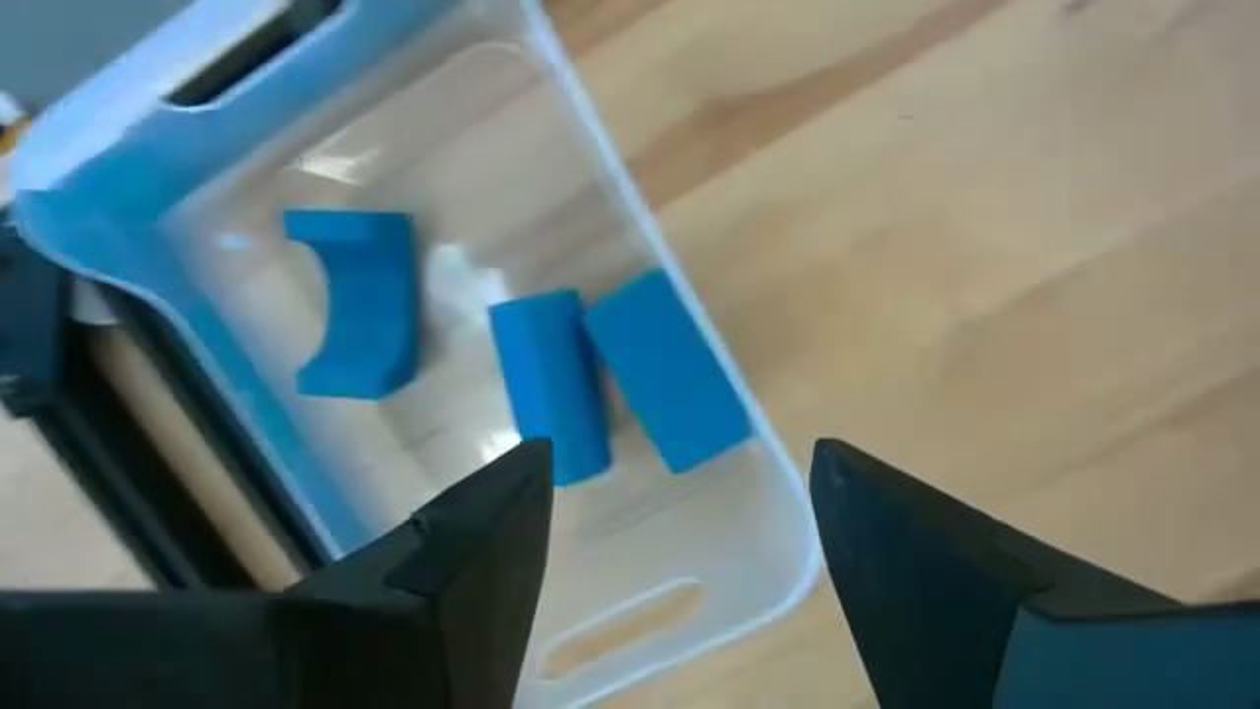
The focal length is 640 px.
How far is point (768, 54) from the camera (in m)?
0.21
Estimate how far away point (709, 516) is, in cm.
24.5
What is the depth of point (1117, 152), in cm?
20.9
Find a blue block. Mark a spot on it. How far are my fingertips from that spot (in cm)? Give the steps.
Where the fingertips would meet: at (693, 472), depth ≈ 11.0 cm
Blue block: at (680, 394), depth ≈ 20.3 cm
Forward = object depth − fingertip depth = 20.3 − 11.0 = 9.3 cm
Right of the fingertips ≈ 0.4 cm
Down from the fingertips ≈ -0.8 cm
Distance = √(forward² + right² + down²) = √(9.3² + 0.4² + (-0.8)²) = 9.3 cm
